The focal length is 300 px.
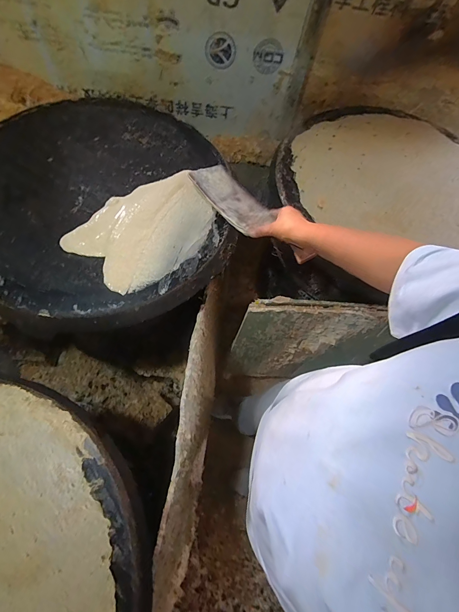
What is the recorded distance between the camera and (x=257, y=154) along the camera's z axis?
111.7 cm

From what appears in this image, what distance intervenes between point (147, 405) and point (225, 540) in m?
0.519

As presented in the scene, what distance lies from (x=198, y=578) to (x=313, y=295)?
91.0 cm

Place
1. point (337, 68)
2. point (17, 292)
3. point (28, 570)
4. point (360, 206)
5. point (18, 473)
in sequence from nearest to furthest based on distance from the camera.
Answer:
point (28, 570) < point (18, 473) < point (17, 292) < point (360, 206) < point (337, 68)

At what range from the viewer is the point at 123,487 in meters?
0.456

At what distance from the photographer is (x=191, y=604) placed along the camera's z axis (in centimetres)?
86.1

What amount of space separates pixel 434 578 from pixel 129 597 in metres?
0.408

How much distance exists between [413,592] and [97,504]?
0.419 metres

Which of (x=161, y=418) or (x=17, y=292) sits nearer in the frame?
(x=17, y=292)

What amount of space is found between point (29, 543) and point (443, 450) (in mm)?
513

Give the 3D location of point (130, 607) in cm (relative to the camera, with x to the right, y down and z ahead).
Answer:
(-12.8, 39.1, 39.1)

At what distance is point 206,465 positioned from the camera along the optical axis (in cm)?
108.0

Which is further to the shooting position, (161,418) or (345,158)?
(161,418)

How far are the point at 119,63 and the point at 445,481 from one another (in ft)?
3.873

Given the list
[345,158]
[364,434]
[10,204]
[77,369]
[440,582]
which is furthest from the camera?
[77,369]

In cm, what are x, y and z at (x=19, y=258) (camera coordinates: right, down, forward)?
(-39.8, -8.9, 57.0)

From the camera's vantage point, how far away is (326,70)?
93.9 cm

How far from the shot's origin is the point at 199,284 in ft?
2.062

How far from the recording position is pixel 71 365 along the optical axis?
1171 millimetres

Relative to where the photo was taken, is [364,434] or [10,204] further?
[10,204]

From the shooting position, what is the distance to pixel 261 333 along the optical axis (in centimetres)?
82.2

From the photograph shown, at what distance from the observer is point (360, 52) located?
0.919m

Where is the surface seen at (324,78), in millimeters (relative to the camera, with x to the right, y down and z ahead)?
(301, -724, 958)
